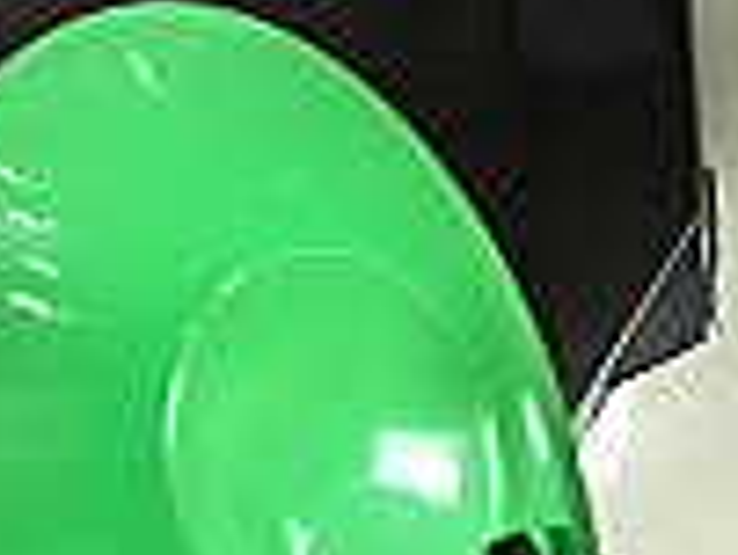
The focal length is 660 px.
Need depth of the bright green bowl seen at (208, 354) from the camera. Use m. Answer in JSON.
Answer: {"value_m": 0.193}
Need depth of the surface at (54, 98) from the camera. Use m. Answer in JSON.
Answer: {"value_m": 0.185}
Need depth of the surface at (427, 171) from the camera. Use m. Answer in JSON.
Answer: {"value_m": 0.141}
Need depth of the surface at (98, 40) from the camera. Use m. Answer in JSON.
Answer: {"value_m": 0.176}
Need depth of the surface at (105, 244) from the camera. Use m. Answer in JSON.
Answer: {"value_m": 0.192}
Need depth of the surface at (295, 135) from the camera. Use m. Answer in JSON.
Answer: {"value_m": 0.169}
